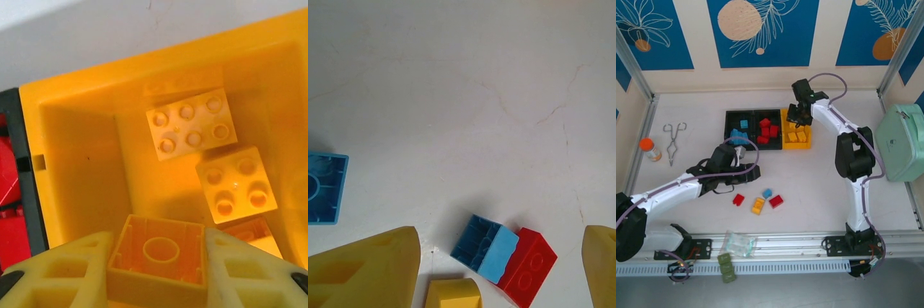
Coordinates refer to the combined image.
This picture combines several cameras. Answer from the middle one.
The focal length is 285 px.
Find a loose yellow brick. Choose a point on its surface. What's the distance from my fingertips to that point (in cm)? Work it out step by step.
Where the fingertips would meet: at (500, 240), depth ≈ 9.4 cm
Loose yellow brick: at (453, 296), depth ≈ 17.1 cm
Forward = object depth - fingertip depth = 17.1 - 9.4 = 7.7 cm
Right of the fingertips ≈ -2.7 cm
Down from the fingertips ≈ 6.3 cm
Distance = √(forward² + right² + down²) = √(7.7² + (-2.7)² + 6.3²) = 10.3 cm
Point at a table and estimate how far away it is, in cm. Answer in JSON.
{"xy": [482, 70], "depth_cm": 20.8}
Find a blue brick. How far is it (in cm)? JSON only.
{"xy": [485, 247], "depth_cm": 18.4}
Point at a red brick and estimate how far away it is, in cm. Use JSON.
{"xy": [531, 269], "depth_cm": 20.7}
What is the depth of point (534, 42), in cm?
24.3
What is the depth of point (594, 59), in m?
0.300
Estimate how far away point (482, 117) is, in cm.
20.8
